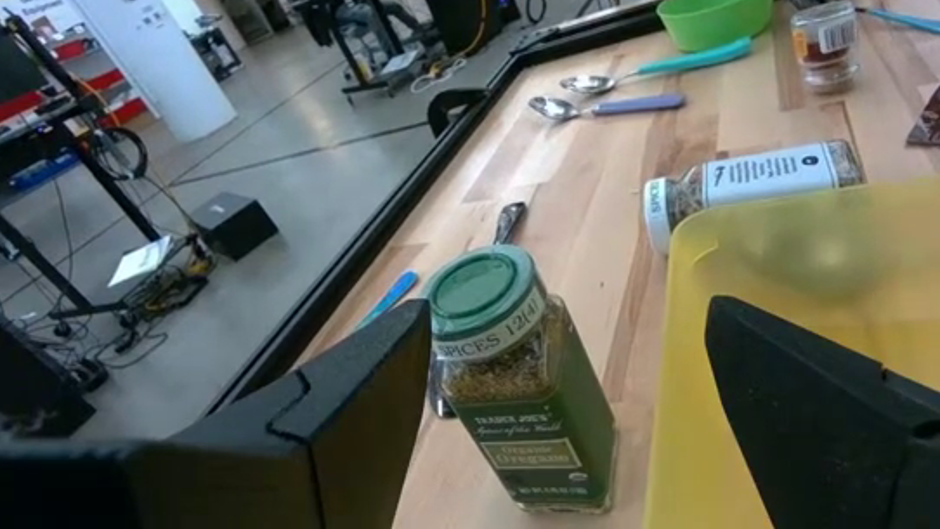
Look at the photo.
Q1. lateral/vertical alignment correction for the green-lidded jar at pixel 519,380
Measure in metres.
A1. 0.010 left, then 0.062 down

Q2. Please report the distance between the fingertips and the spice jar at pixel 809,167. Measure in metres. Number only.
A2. 0.226

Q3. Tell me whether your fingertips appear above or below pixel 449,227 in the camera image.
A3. below

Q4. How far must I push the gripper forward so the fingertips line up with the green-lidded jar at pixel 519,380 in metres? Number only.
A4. 0.066

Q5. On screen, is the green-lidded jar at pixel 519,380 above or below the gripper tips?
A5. below

